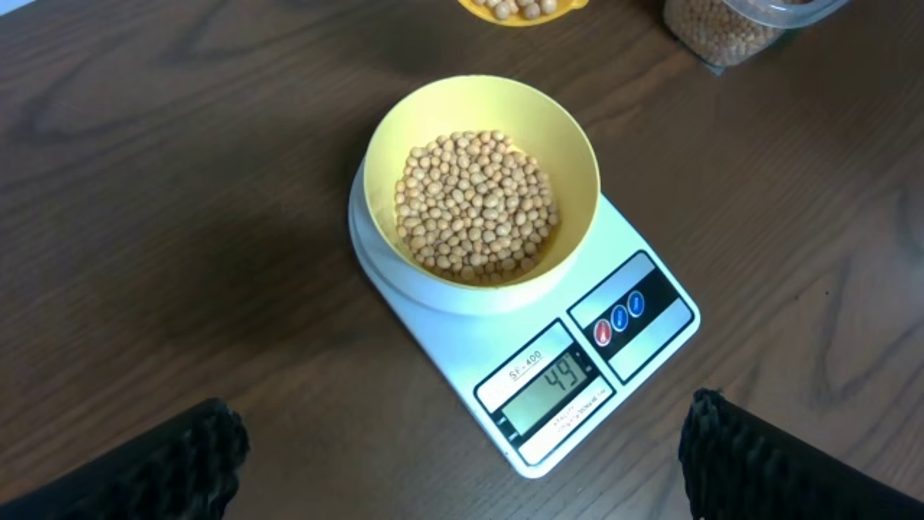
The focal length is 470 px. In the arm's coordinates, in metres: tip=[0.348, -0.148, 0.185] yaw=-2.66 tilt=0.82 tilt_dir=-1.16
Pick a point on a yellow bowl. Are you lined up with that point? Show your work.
Yellow bowl: at (464, 103)
Where the gripper would land if lowered vertically: (434, 434)
Gap right in the picture ≈ 0.009 m
Gap up in the picture ≈ 0.176 m
Picture right, in the arm's axes = (cos(yaw), sin(yaw)) = (cos(-2.66), sin(-2.66)) = (-0.886, -0.463)
Picture up, in the arm's axes = (-sin(yaw), cos(yaw)) = (0.463, -0.886)
Move = gap right * picture right + gap up * picture up = 0.009 * (-0.886, -0.463) + 0.176 * (0.463, -0.886) = (0.074, -0.160) m
Goal = tip + move = (0.348, -0.148) + (0.074, -0.160) = (0.422, -0.308) m
Distance to move = sqrt(0.074^2 + (-0.160)^2) = 0.176 m
Lined up (within 0.02 m)? 0.176 >= 0.02, so no
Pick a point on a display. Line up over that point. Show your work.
Display: at (563, 376)
Where the gripper would land if lowered vertically: (434, 434)
Gap right in the picture ≈ 0.073 m
Gap up in the picture ≈ 0.032 m
Picture right, in the arm's axes = (cos(yaw), sin(yaw)) = (cos(-2.66), sin(-2.66)) = (-0.886, -0.463)
Picture up, in the arm's axes = (-sin(yaw), cos(yaw)) = (0.463, -0.886)
Move = gap right * picture right + gap up * picture up = 0.073 * (-0.886, -0.463) + 0.032 * (0.463, -0.886) = (-0.050, -0.062) m
Goal = tip + move = (0.348, -0.148) + (-0.050, -0.062) = (0.298, -0.210) m
Distance to move = sqrt((-0.050)^2 + (-0.062)^2) = 0.080 m
Already lined up (within 0.02 m)? 0.080 >= 0.02, so no
